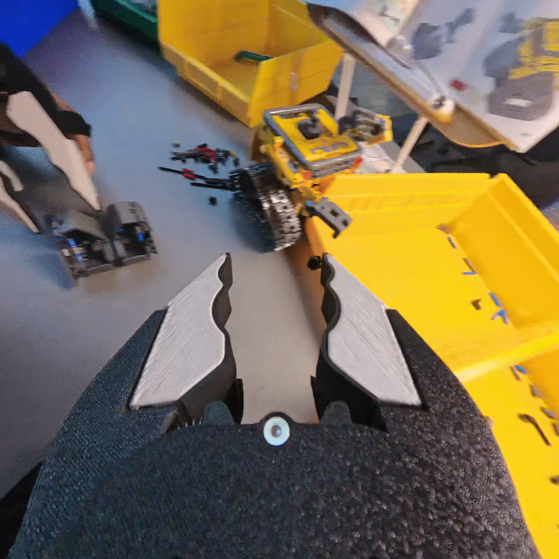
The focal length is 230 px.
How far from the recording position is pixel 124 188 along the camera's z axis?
12.28 inches

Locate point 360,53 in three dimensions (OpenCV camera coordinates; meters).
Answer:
(0.099, -0.277, 0.287)

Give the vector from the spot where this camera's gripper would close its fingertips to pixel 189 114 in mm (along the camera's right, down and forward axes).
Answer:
(-156, -272, 255)

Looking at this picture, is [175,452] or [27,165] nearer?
[175,452]

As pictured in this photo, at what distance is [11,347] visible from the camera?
0.692ft

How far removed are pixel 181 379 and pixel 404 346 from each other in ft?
0.23

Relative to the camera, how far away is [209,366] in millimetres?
69

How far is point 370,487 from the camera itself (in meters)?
0.04

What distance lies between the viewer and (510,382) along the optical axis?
30.0cm

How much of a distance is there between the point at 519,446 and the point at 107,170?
0.61 m

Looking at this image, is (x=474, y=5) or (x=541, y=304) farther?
(x=541, y=304)

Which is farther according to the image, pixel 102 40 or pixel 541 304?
pixel 102 40

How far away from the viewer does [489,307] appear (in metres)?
0.35

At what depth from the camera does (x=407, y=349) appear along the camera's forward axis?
7.5cm

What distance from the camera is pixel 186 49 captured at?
1.438 feet

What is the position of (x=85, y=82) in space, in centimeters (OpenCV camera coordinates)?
(-31.9, -32.4, 38.5)

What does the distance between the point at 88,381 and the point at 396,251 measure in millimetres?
407

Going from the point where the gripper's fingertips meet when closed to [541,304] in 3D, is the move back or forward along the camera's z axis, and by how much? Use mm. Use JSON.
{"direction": "forward", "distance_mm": 158}

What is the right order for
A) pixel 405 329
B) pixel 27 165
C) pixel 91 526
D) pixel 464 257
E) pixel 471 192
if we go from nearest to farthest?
pixel 91 526 < pixel 405 329 < pixel 27 165 < pixel 471 192 < pixel 464 257

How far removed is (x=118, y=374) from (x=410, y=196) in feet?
1.21

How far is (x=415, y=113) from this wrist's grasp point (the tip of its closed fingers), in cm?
272.0

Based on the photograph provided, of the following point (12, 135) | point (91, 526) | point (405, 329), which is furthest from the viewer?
point (12, 135)

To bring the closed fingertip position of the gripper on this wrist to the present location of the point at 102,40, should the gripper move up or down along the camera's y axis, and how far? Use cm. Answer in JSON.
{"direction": "up", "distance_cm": 44.0}

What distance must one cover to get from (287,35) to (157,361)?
726mm

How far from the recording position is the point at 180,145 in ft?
1.21

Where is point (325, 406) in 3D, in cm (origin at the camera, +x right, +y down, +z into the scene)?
(4.7, 12.9, 23.9)

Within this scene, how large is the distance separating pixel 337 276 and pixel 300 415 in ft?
0.61
